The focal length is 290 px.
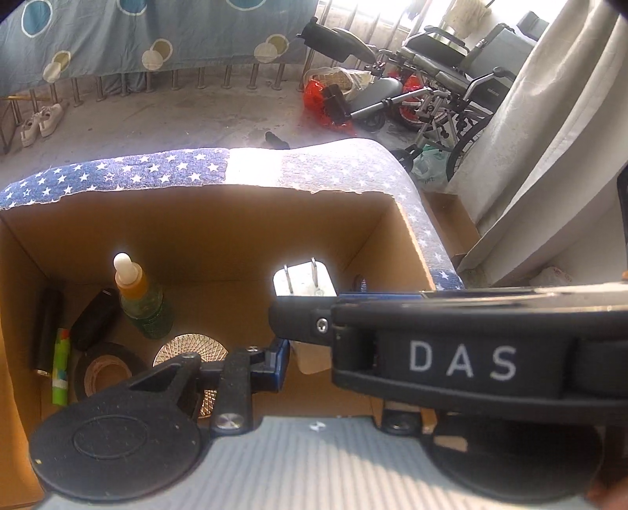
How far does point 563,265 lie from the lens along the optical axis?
1088 mm

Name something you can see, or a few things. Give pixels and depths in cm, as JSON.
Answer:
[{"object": "dropper bottle", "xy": [139, 297], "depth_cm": 16.6}]

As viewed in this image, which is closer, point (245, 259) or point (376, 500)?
point (376, 500)

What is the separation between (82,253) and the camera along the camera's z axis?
0.601 feet

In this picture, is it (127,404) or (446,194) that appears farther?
(446,194)

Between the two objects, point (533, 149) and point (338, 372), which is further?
point (533, 149)

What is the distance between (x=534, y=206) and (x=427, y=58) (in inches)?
31.90

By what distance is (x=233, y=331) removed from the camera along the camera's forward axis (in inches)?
9.14

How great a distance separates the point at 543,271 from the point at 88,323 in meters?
1.608

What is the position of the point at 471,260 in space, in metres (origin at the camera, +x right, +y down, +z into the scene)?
(0.623, -0.029, 1.050)

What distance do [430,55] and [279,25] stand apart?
0.780 m

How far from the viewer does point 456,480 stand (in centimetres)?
4.0

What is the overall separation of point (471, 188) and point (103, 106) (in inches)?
74.19

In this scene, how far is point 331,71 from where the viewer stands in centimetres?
132.6

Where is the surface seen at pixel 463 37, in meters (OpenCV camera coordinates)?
(0.939, -1.454, 1.241)

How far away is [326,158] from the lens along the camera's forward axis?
0.394 m

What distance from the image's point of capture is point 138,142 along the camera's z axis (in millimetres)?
1037

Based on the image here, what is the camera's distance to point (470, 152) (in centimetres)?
102.0
